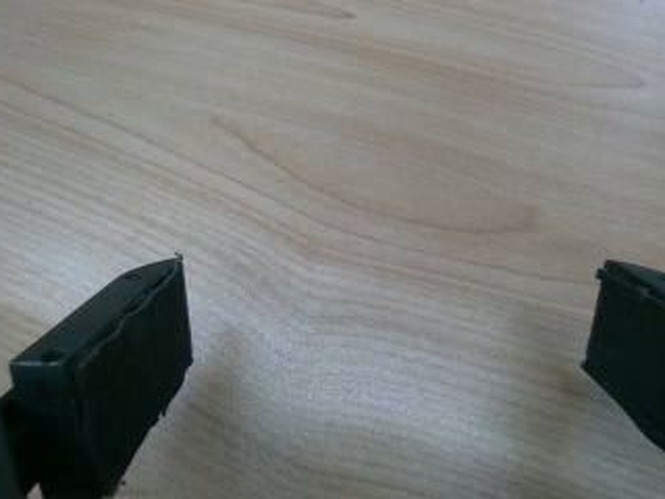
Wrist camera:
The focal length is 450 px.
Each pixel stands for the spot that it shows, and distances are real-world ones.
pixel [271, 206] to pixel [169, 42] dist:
7.5 cm.
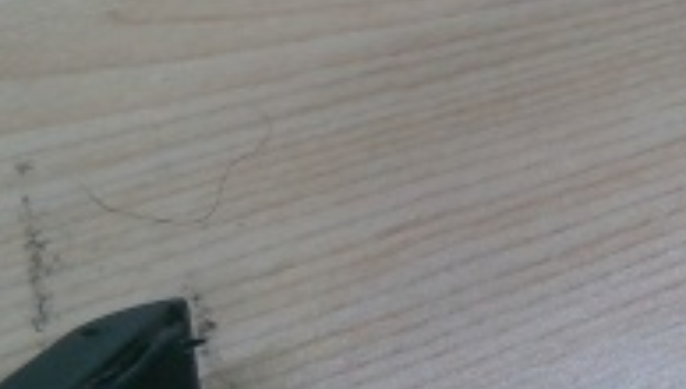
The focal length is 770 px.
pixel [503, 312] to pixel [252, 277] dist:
3.5 cm.
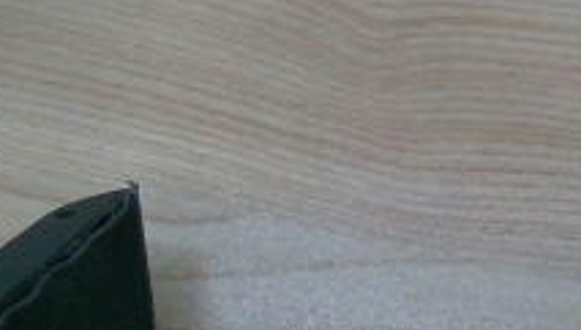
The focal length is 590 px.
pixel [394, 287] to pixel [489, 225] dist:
2.0 cm.
